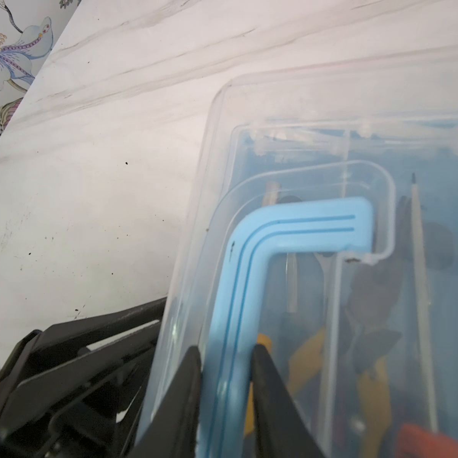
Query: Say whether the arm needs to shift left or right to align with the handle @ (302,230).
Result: From what I can see, right.
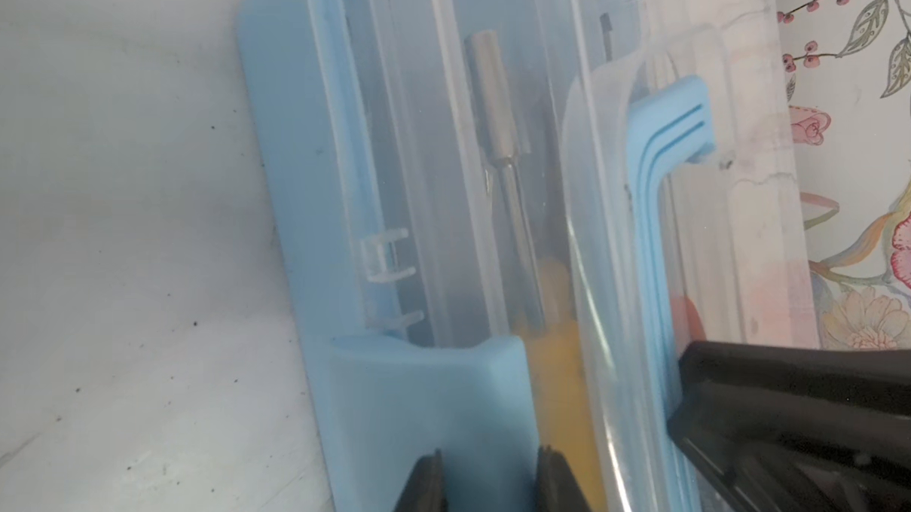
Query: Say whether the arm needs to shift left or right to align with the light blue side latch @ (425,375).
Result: From what I can see, left.
